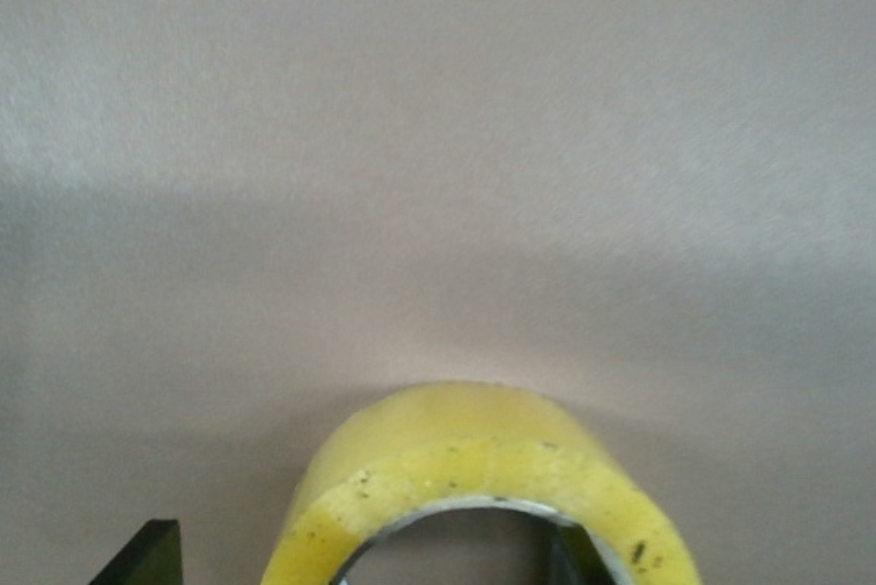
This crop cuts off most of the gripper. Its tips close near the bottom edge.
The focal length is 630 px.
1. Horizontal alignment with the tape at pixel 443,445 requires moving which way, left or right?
right
